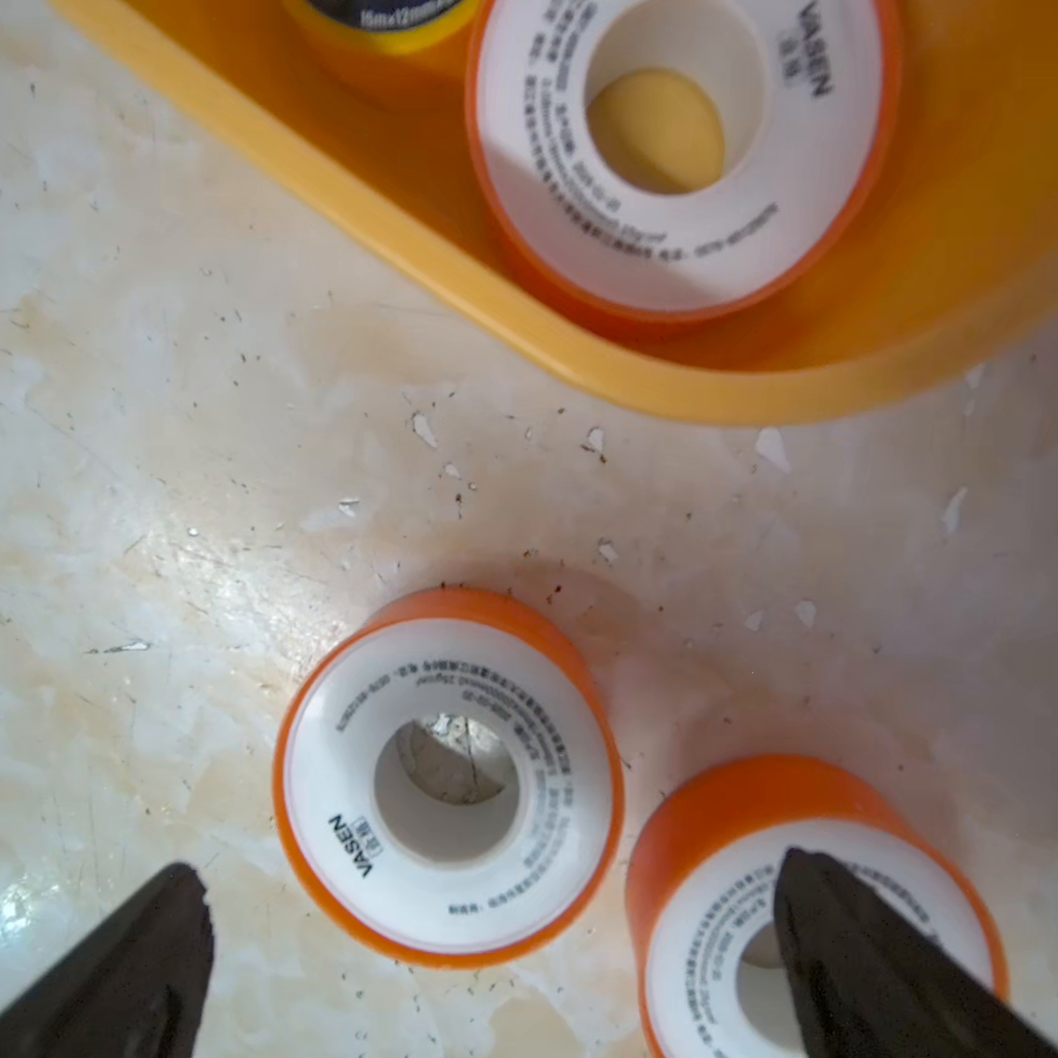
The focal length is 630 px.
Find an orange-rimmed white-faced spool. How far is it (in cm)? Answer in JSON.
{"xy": [445, 885], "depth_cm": 13.3}
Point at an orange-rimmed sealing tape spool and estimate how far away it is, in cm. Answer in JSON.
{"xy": [643, 261], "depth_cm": 11.2}
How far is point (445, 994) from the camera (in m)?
0.16
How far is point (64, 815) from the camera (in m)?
0.16
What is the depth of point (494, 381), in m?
0.14
